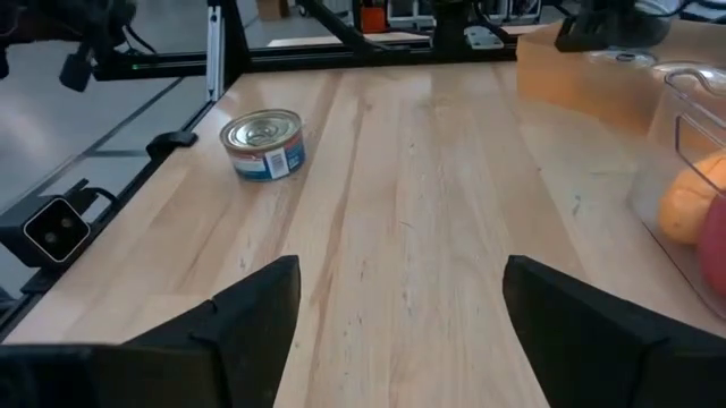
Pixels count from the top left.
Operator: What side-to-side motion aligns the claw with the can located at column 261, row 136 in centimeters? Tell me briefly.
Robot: About 11.7 cm to the left, I think.
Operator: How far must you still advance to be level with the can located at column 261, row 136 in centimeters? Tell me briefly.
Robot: Around 28.0 cm to go.
